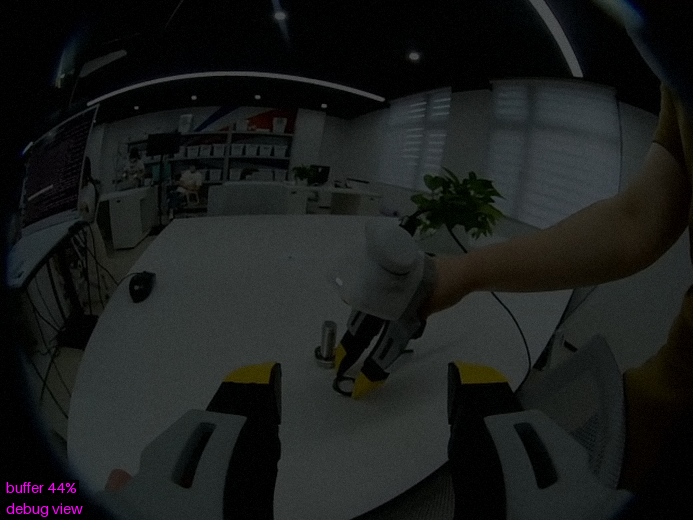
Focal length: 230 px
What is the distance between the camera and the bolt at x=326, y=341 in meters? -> About 0.28 m.
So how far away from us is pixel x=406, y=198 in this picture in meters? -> Roughly 3.65 m.
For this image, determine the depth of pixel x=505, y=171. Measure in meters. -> It's about 2.11 m away.
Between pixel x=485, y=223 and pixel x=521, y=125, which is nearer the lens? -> Should be pixel x=485, y=223.
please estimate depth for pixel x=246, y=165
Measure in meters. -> Roughly 4.50 m.
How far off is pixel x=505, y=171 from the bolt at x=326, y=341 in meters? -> My estimate is 2.79 m.
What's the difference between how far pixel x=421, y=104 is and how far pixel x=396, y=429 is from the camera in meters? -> Close to 2.98 m.
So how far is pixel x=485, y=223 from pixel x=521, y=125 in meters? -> Around 2.17 m, point to point.
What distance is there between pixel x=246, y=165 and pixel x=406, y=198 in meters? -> Close to 3.73 m.
